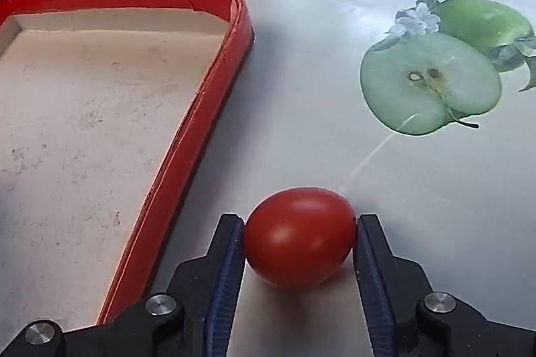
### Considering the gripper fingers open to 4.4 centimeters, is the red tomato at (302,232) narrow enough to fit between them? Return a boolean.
true

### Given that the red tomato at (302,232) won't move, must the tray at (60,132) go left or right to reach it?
right

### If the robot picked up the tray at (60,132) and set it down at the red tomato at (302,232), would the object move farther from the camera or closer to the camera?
closer

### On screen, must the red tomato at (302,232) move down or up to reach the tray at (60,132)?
up

